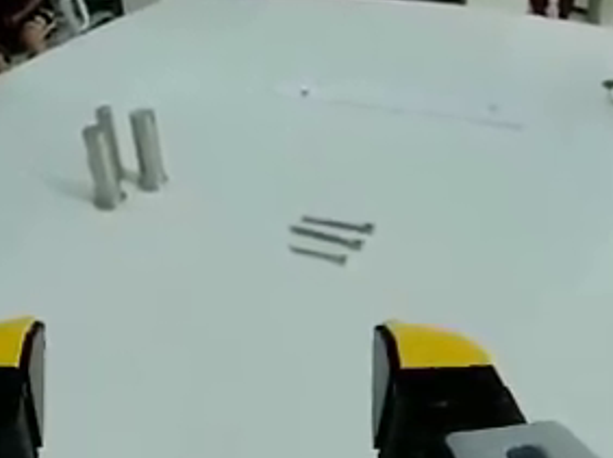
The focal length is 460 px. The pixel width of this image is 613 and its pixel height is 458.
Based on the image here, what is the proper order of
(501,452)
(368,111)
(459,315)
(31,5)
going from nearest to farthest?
(501,452), (459,315), (368,111), (31,5)

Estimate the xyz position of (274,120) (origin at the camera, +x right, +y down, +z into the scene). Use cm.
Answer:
(-3.1, -11.0, 46.1)

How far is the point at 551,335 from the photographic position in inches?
9.87

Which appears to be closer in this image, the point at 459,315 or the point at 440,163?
the point at 459,315

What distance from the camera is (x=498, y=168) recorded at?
395 millimetres

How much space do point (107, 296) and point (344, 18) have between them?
0.722 meters

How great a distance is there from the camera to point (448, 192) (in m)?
0.365

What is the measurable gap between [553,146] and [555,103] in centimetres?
12.5

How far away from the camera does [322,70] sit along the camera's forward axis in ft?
1.891

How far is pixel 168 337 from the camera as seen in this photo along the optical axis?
0.246 meters

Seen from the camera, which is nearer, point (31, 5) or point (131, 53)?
point (131, 53)

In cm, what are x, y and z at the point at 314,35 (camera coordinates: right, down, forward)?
(2.1, -31.2, 71.2)

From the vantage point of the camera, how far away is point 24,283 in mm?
263

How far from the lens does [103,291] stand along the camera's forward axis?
26.7cm

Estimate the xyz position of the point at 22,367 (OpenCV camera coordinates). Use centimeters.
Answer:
(-7.4, 4.3, 10.7)

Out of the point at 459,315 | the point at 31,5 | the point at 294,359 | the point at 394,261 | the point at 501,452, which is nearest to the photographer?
the point at 501,452

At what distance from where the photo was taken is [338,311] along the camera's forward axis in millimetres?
270

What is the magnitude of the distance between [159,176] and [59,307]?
0.141m

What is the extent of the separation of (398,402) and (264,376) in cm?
12.5

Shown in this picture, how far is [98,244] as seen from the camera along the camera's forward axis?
0.301 m

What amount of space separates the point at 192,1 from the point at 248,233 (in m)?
0.852

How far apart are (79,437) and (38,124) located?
0.385 metres

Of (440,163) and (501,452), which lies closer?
(501,452)
